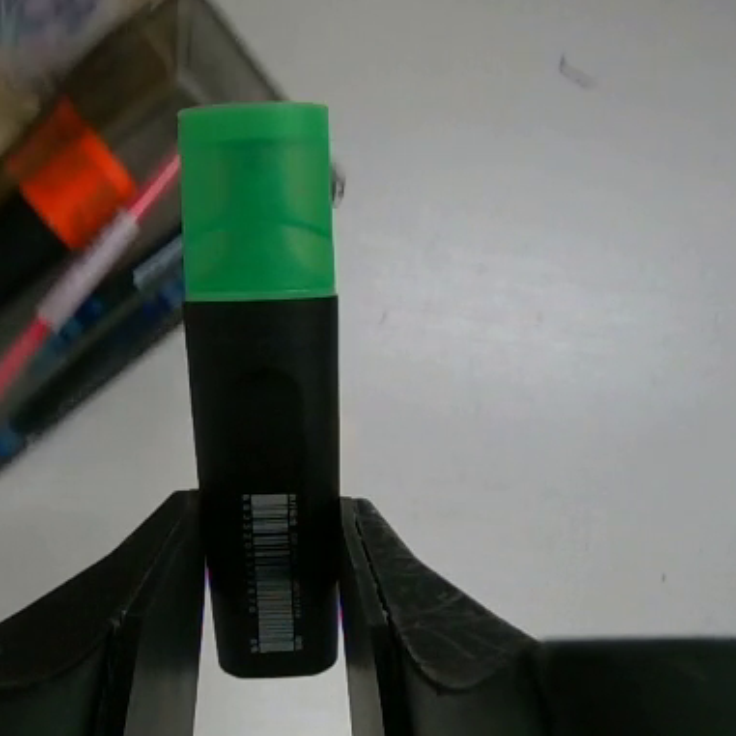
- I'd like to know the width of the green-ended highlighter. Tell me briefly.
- A grasp on the green-ended highlighter requires a jaw opening of about 2.5 cm.
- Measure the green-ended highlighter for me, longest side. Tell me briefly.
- At full length, the green-ended highlighter measures close to 9.8 cm.
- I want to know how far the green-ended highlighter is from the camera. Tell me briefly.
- The green-ended highlighter is at a depth of 12.1 cm.
